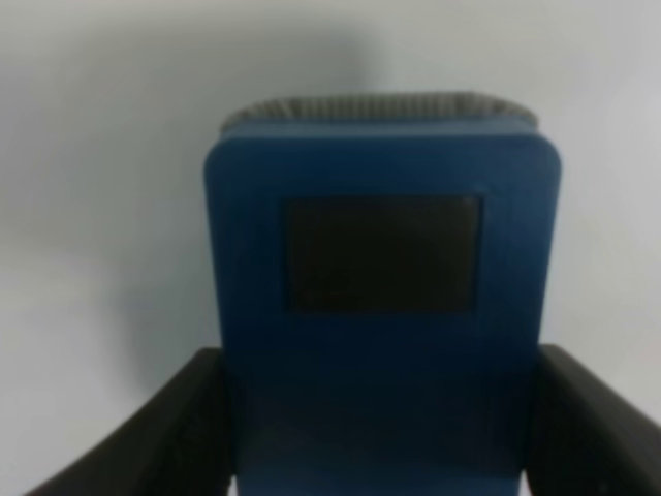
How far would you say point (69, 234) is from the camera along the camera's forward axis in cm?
14.8

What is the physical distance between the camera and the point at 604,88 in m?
0.14

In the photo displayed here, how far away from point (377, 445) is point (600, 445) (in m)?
0.04

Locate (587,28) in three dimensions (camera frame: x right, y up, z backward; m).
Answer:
(0.054, 0.045, -0.133)

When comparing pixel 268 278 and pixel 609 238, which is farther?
pixel 609 238

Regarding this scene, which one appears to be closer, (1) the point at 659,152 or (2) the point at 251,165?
(2) the point at 251,165

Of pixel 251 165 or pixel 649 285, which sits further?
pixel 649 285

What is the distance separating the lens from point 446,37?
134mm

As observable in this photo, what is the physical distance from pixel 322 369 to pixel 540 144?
0.158ft

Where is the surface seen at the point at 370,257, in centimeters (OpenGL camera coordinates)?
(0.6, -0.2, -9.5)

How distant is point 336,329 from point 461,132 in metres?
0.04

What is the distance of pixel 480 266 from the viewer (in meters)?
0.10

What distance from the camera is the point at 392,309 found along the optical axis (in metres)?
0.10

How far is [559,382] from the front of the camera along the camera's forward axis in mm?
96

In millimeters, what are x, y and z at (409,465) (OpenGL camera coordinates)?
(14, -38, -108)

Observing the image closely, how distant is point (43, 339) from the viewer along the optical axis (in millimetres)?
158

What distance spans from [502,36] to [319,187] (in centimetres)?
6.6

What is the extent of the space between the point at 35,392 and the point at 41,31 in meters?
0.09

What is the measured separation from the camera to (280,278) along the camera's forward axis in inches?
3.82

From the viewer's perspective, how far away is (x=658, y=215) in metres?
0.15

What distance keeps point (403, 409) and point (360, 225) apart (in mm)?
33
